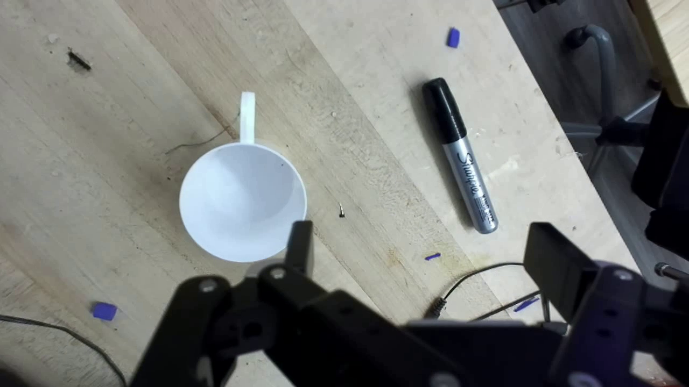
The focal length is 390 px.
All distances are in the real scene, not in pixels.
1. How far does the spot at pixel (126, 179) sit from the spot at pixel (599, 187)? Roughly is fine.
1475 millimetres
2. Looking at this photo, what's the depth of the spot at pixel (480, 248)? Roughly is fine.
364 millimetres
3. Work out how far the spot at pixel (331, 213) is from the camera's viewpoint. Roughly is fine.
330 millimetres
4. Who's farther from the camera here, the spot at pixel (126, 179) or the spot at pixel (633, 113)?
The spot at pixel (633, 113)
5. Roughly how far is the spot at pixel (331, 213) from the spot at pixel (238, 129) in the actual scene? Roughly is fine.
100 millimetres
